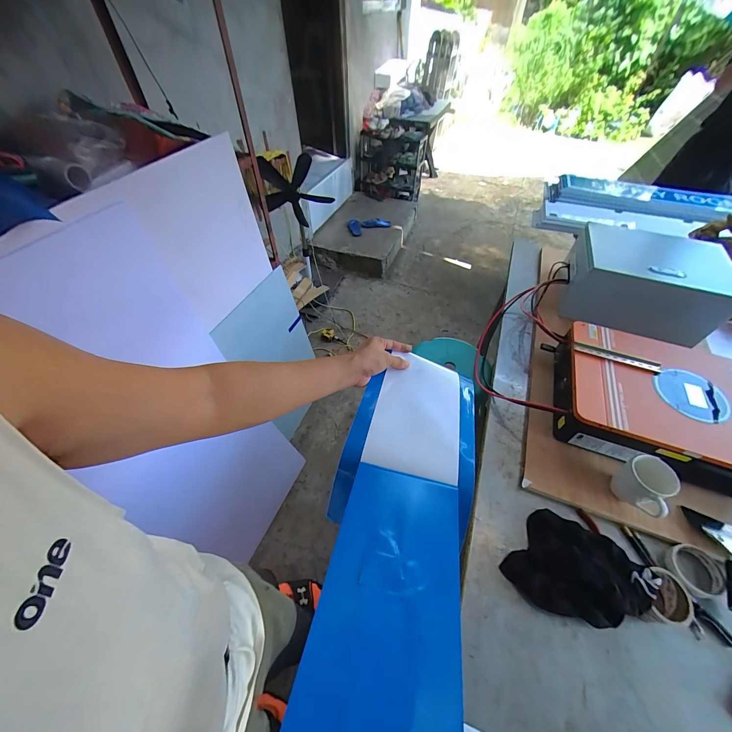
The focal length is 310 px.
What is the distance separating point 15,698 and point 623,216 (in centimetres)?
210.7

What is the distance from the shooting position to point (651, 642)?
550mm

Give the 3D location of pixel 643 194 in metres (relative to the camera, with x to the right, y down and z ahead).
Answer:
(1.300, -0.804, 1.451)

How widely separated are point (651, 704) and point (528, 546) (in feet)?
0.847

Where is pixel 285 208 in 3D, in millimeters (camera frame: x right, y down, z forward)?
(-493, -970, 1908)

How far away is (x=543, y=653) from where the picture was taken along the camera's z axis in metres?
0.539

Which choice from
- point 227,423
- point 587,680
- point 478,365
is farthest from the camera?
point 478,365

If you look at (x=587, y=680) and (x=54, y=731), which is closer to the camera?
(x=54, y=731)

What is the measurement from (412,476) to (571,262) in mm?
1065

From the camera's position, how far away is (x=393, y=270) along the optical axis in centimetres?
252.1

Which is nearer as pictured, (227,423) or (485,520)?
(227,423)

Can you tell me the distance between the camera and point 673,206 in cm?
142.8

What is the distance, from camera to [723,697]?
51.1 cm

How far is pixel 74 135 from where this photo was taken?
28.28 inches

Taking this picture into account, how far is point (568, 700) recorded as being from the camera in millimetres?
500

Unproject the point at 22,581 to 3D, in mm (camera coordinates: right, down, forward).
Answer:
(-181, 113, 163)

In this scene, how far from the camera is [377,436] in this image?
1.695 feet

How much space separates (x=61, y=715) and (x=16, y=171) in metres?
0.908

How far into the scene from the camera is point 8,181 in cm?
59.6

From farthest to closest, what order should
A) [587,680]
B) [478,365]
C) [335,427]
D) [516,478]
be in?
[335,427] > [478,365] > [516,478] > [587,680]

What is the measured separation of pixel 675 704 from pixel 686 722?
0.020 meters

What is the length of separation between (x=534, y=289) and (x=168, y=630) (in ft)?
3.838

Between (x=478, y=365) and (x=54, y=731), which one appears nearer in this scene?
(x=54, y=731)
